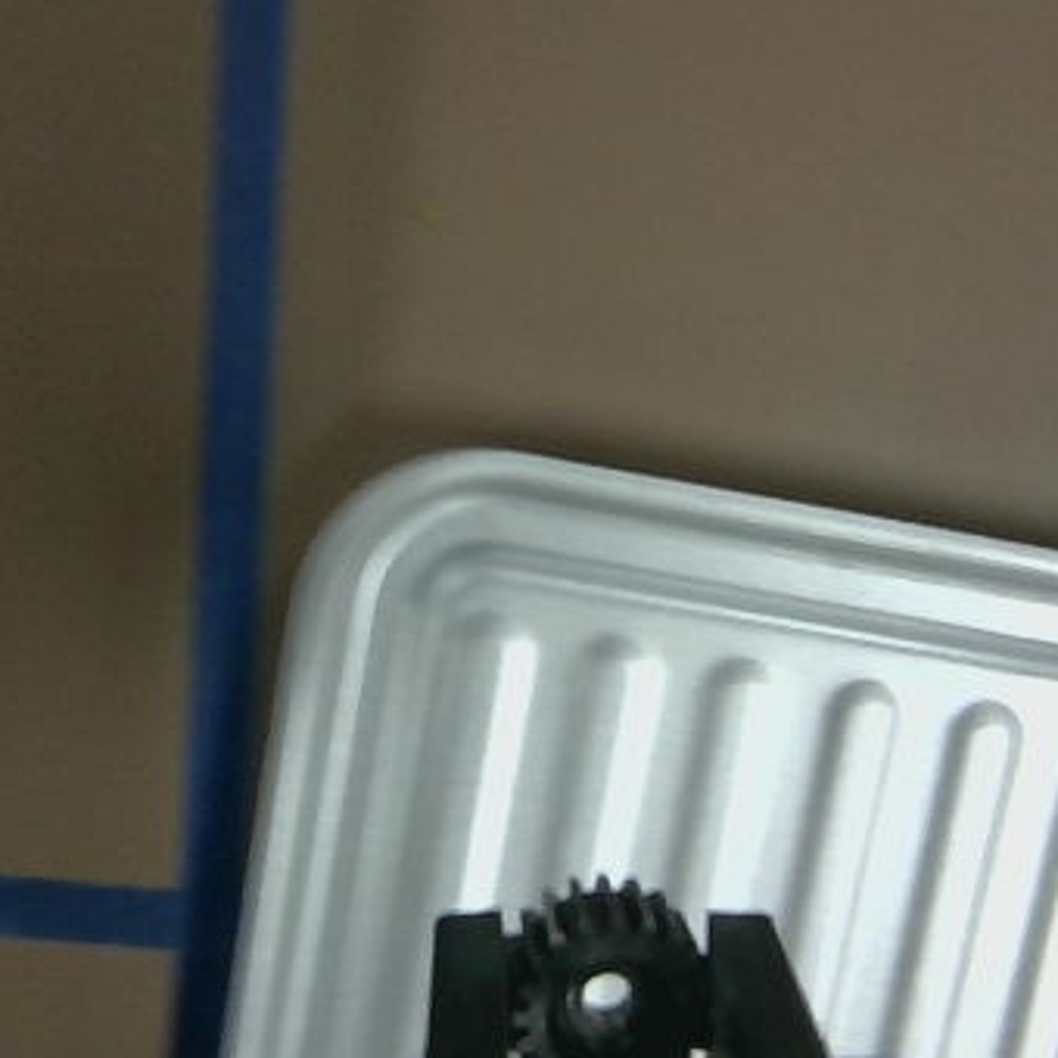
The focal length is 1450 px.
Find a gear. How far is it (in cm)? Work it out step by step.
Location: (605, 959)
Edges: (514, 994), (707, 994)
Apparent span = 707 - 514 = 193 px
Actual span ≈ 1.9 cm
Distance from the camera = focal length × actual span / apparent span = 1450 × 1.9 / 193 = 14.3 cm
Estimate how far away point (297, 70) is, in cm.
22.8
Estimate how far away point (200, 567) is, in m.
0.238
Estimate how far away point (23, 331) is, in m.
0.232
